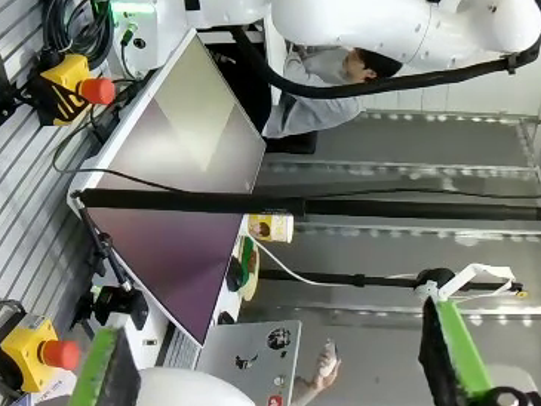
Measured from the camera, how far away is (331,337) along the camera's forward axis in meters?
2.981

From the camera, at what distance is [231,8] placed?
2.725 ft

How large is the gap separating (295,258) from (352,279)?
194.5 centimetres

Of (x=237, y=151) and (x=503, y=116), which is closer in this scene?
(x=237, y=151)

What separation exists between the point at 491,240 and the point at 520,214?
310.4 cm

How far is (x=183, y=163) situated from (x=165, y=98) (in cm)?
13.1

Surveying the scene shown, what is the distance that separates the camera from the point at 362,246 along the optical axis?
349.3cm

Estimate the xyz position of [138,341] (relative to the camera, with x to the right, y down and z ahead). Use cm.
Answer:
(-21.1, 22.4, 82.8)

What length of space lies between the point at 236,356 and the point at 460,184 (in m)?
3.095

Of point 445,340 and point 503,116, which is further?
point 503,116

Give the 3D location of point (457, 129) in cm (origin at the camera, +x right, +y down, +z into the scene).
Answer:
(152.9, -59.1, 418.5)

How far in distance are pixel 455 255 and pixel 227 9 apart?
2.897 metres

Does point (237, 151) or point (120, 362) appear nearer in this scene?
point (120, 362)

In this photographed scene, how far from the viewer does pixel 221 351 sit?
1.129 metres

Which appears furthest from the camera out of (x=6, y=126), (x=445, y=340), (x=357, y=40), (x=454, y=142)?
(x=454, y=142)

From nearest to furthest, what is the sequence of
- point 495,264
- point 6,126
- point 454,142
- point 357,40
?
point 6,126
point 357,40
point 495,264
point 454,142

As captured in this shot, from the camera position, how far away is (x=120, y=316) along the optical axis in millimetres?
789

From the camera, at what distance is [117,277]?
785 millimetres

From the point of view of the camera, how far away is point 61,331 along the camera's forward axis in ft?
2.567

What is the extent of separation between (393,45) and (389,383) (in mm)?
2331

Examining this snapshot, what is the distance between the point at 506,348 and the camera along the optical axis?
2.897 m

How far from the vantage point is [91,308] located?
0.840 meters

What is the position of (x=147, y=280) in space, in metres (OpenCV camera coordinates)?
(-0.195, 0.124, 0.833)
